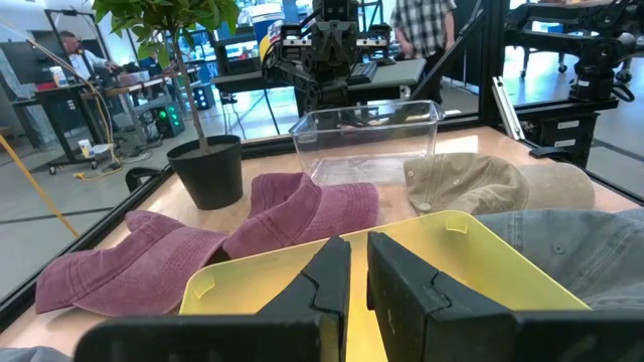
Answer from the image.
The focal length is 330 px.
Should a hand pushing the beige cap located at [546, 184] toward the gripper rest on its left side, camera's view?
No
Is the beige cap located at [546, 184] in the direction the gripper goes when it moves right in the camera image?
Yes
